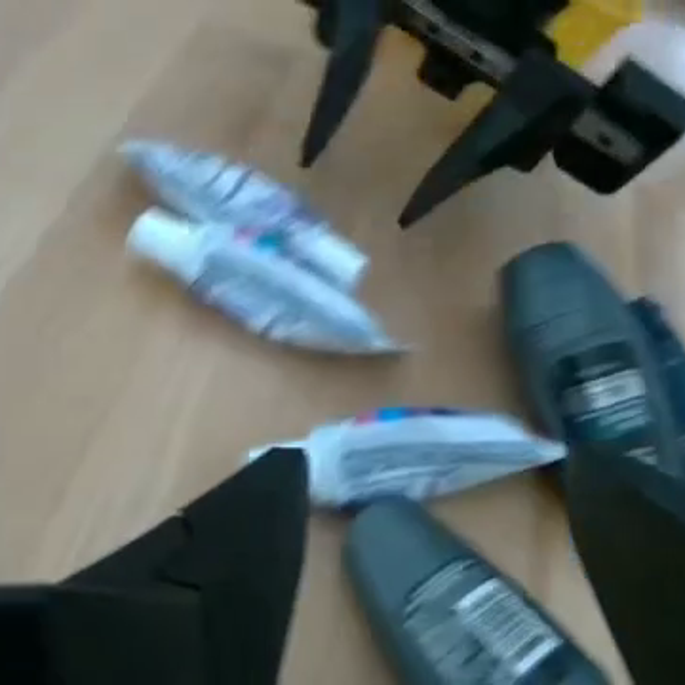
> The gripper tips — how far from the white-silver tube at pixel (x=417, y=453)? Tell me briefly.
I estimate 0.070 meters.
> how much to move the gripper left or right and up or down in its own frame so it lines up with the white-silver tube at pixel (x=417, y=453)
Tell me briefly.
Shift 0.002 meters to the right and 0.034 meters down.
